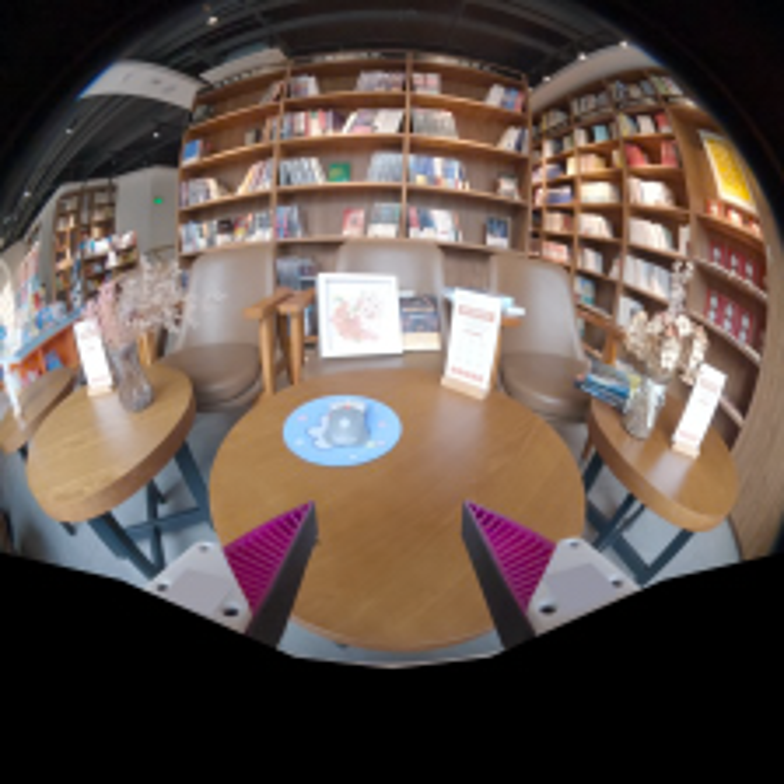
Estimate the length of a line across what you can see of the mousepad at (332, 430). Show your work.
Actual span ≈ 20.0 cm
Opposite edges: (285, 430), (400, 430)
Span in pixels = 400 - 285 = 115 px
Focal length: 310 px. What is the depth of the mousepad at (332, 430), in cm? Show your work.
Depth = focal length × actual span / span in pixels = 310 × 20.0 / 115 = 53.9 cm
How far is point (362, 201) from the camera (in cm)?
192.8
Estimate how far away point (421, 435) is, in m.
0.517
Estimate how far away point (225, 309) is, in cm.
113.0
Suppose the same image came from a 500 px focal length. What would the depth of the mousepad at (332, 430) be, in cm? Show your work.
Depth = focal length × actual span / span in pixels = 500 × 20.0 / 115 = 87.0 cm
